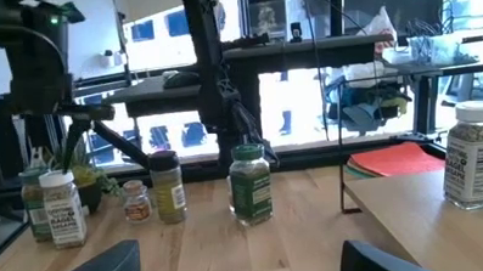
Q: Would moving the white-lidded spice jar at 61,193 a bit to the left, as the camera sees it, bring it sideways closer to the white cap at 475,109?
A: No.
Q: To make the white-lidded spice jar bump the white cap at 475,109 by a sideways shove, should the shove go leftward or rightward, as the camera sees it?
A: Rightward.
